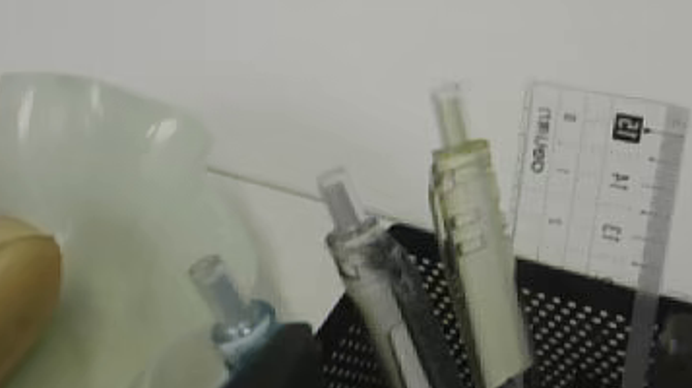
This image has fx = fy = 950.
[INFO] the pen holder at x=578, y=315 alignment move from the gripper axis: right: 2.0 cm, down: 3.6 cm
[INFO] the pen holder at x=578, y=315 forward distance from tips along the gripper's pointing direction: 5.9 cm
